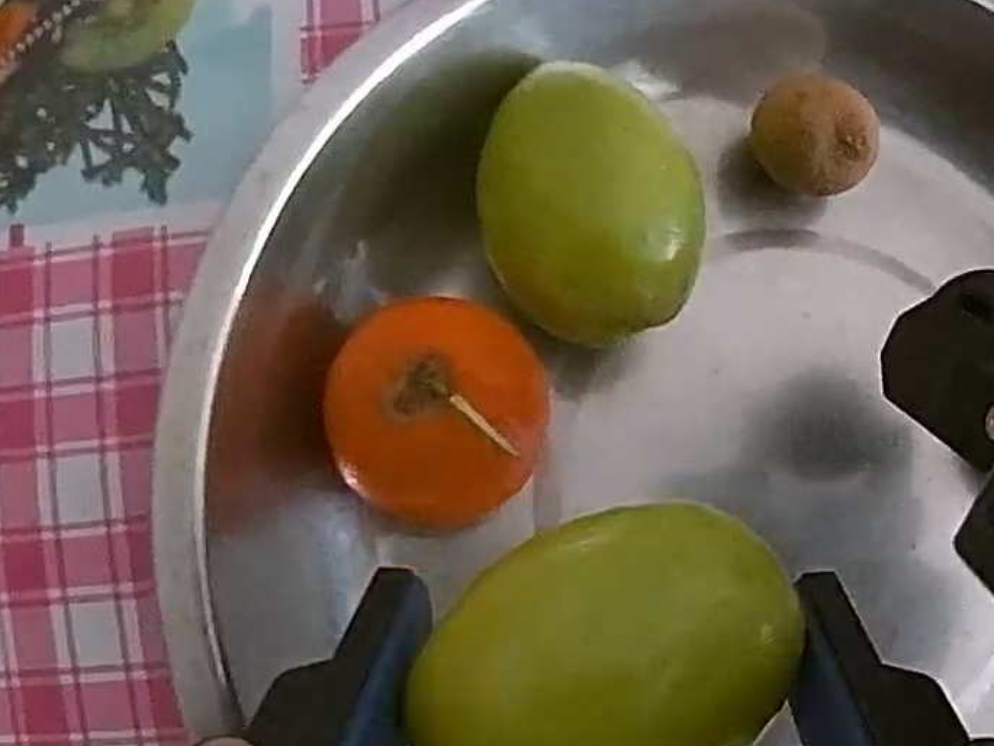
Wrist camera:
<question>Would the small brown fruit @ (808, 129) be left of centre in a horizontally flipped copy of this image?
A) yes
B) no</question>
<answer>A</answer>
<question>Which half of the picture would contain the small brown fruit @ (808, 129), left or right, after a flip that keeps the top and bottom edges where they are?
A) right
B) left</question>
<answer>B</answer>
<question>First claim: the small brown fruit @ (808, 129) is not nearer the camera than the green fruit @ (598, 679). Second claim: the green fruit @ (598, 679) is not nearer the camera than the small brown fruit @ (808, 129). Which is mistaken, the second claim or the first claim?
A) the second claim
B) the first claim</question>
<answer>A</answer>
